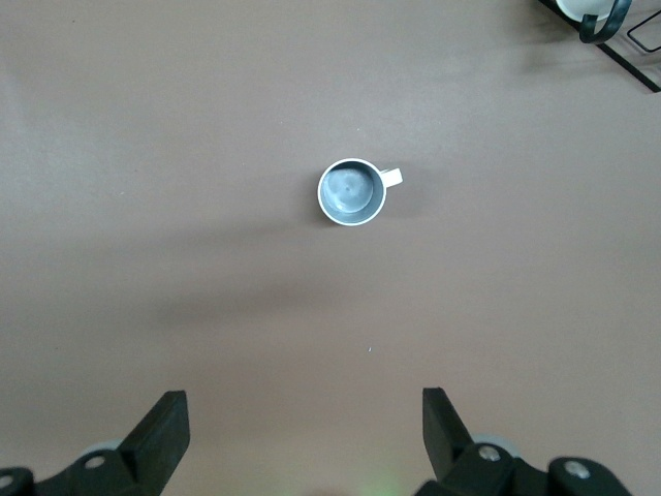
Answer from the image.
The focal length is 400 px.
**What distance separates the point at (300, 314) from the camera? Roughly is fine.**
I'd estimate 62 cm.

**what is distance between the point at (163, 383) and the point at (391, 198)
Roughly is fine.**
Straight line: 47 cm.

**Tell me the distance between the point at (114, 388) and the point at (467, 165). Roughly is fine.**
About 66 cm, straight-line.

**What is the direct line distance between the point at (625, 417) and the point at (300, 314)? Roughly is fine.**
~57 cm

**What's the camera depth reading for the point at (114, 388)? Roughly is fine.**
65 cm, roughly.

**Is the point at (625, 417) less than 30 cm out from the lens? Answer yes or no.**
no

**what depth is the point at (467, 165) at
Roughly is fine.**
I'd estimate 57 cm.

